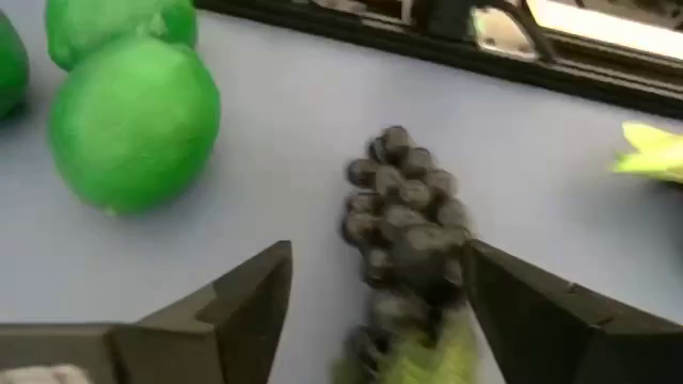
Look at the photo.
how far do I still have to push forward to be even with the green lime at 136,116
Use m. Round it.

0.03 m

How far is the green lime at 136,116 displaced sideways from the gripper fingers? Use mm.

87 mm to the left

